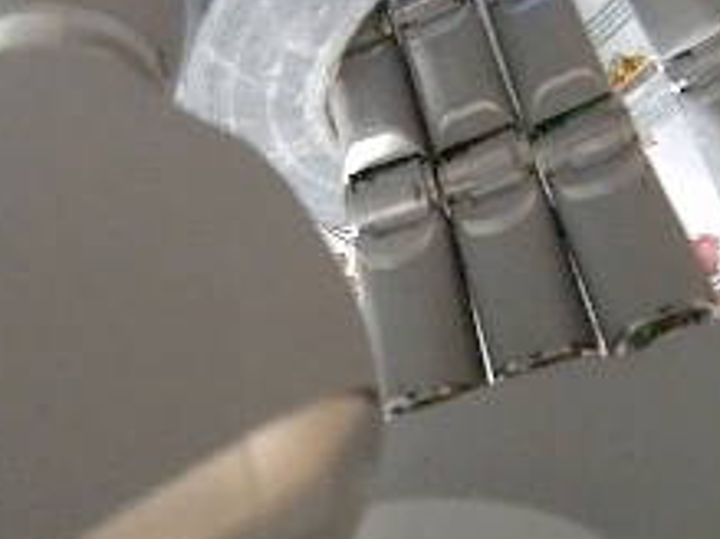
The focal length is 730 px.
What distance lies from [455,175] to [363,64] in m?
0.024

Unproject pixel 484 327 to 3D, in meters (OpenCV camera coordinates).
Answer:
(0.018, 0.007, 0.105)

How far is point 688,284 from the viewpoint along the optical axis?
96 mm

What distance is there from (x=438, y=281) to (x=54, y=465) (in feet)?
0.227

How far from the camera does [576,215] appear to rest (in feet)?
0.345

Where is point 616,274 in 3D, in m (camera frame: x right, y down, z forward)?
(0.036, 0.000, 0.100)

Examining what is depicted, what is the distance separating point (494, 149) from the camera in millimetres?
110

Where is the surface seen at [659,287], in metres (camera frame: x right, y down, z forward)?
(0.041, 0.002, 0.097)

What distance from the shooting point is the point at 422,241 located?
11.1cm

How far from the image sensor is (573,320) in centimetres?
10.1

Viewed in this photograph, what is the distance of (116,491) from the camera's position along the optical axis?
0.047 meters

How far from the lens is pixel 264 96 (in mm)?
113

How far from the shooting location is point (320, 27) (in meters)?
0.106

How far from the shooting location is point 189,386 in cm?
5.0

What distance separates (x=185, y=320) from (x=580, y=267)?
68 millimetres
